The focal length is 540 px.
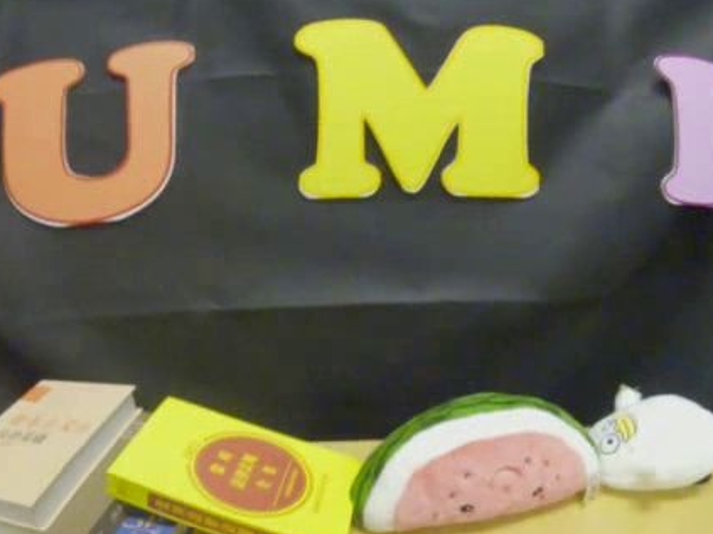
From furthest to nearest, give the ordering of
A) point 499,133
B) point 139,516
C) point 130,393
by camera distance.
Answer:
point 499,133 > point 130,393 > point 139,516

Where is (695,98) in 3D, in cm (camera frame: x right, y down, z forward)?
(51.2, -33.2, 68.8)

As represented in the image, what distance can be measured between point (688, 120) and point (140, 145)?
79.3 centimetres

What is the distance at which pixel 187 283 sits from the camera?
2.381 ft

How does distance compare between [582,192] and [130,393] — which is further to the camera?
[582,192]

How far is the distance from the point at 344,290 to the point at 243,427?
0.829ft

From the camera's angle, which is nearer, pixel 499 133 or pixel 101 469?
pixel 101 469

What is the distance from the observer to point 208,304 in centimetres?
73.2

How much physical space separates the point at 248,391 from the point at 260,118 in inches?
17.28

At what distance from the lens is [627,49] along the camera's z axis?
0.68m

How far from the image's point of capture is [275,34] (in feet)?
2.19

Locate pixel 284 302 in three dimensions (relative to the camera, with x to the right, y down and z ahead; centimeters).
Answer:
(-9.8, 5.4, 73.4)

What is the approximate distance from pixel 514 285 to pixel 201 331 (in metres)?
0.45

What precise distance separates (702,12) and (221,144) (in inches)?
31.18

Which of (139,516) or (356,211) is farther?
(356,211)

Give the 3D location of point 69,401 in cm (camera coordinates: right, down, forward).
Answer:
(-35.3, 17.2, 57.8)

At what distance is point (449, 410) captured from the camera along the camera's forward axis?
21.40 inches

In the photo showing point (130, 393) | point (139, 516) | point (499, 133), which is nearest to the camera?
point (139, 516)

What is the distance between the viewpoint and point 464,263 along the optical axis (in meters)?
0.73

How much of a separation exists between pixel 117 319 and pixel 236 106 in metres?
0.38

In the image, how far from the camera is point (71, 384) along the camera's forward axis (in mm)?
623

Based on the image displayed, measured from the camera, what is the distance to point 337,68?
0.68 meters

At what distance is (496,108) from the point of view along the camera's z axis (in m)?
0.70
